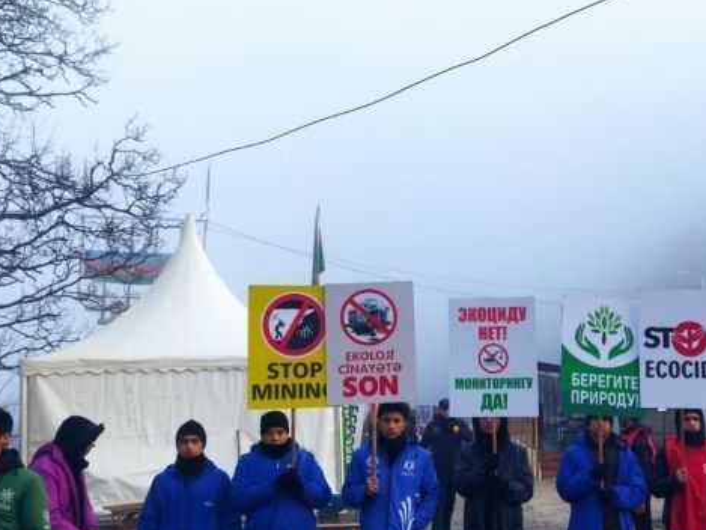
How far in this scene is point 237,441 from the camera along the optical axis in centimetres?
1391

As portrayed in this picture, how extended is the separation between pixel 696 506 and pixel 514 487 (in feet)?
4.33

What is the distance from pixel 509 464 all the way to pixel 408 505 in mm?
733

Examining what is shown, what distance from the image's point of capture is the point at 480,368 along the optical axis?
25.1 feet

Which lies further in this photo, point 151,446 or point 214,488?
point 151,446

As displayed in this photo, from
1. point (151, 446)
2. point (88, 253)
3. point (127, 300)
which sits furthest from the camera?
point (127, 300)

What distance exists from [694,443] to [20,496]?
4.44 meters

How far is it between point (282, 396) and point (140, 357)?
6594mm

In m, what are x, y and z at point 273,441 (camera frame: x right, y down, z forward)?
(-0.51, 1.16, 7.20)

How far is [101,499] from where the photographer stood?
13.6 meters

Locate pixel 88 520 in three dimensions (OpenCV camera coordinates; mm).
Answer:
(-1675, 1627, 7141)

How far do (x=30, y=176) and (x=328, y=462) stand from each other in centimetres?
621

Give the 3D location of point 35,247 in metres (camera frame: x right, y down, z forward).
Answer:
(-4.59, -0.25, 16.35)

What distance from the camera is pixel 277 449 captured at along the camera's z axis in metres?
7.20

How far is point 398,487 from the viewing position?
7129mm

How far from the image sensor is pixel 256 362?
302 inches

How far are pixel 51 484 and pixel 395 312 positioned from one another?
250cm

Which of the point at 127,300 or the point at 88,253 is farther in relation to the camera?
the point at 127,300

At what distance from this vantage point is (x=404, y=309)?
7691 mm

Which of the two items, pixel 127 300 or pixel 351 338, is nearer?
pixel 351 338

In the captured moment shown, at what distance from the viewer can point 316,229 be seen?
16.8m

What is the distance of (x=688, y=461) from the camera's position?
24.3ft

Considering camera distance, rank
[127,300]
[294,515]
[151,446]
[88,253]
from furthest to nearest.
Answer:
[127,300]
[88,253]
[151,446]
[294,515]
